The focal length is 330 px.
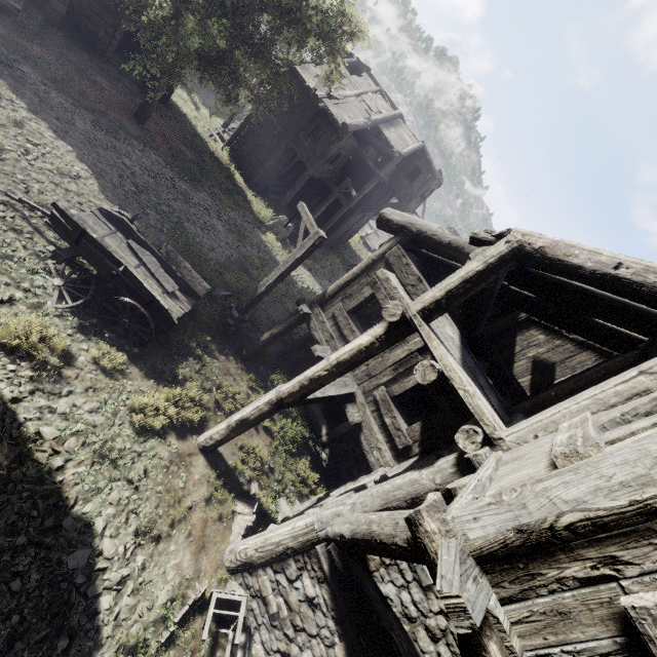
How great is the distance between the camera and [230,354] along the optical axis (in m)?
9.86

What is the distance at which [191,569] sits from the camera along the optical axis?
18.3 feet

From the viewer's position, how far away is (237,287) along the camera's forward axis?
1246cm

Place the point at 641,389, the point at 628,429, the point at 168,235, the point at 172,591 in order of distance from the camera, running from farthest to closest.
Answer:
the point at 168,235 → the point at 172,591 → the point at 641,389 → the point at 628,429

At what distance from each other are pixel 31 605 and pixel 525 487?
18.5ft

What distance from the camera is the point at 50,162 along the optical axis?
8.75 meters

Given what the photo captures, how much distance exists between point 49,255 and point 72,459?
15.0ft

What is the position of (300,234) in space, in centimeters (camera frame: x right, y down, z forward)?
(-78, -259, 906)

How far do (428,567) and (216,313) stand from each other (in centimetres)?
919

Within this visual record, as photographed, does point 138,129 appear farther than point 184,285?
Yes

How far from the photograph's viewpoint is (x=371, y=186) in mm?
21469

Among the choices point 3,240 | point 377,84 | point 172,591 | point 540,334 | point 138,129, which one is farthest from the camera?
point 377,84

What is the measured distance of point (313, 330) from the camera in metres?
8.87

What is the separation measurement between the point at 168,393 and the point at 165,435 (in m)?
0.94

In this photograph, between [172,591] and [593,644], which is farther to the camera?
[172,591]

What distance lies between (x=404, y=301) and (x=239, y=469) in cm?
565

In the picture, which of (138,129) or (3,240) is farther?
(138,129)

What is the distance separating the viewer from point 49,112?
1013 cm

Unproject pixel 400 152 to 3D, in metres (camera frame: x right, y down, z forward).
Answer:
(4.46, -10.85, 20.25)

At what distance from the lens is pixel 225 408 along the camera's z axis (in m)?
8.29

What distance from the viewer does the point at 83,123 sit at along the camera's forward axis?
1120 centimetres

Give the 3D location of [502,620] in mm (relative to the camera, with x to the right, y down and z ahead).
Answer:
(1064, 1785, 2008)

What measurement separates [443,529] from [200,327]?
8691 millimetres
